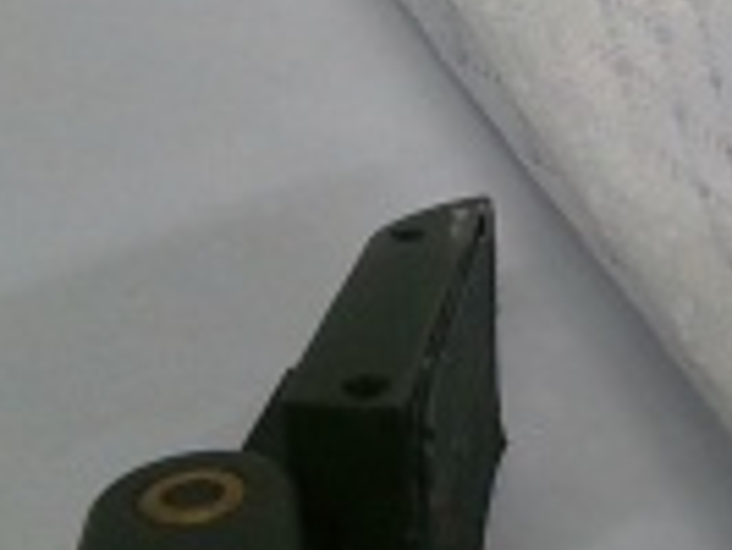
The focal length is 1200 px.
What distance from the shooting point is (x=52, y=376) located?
0.532 ft

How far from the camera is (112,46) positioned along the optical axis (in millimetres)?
181

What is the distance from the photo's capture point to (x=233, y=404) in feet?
0.528

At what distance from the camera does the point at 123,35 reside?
18.1 cm
